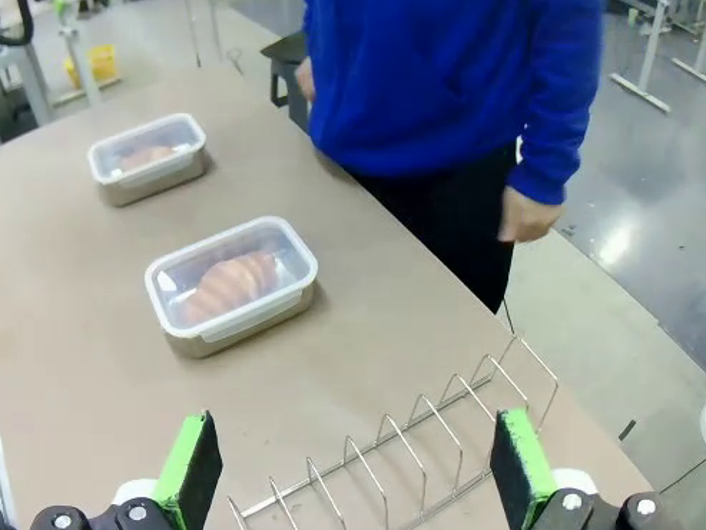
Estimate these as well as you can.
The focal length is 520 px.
**Is the separation between pixel [688, 232] and the camera under 3.9 metres? Answer yes or no.**
yes

**I'm trying to tell which is farther from the camera, pixel [430, 423] or pixel [209, 262].**
pixel [209, 262]

**Please identify which of pixel [255, 493] and pixel [553, 103] is nearest the camera.**
pixel [255, 493]

**What's the camera depth reading for pixel [610, 394]?**
1.484 metres

**depth from camera for pixel [66, 440]**
0.495 metres

**Estimate the true distance between pixel [553, 103] and pixel [610, 394].**
1.248 metres

**Please determine how far apart pixel [209, 262] and pixel [688, 232] are.**
2.158 metres

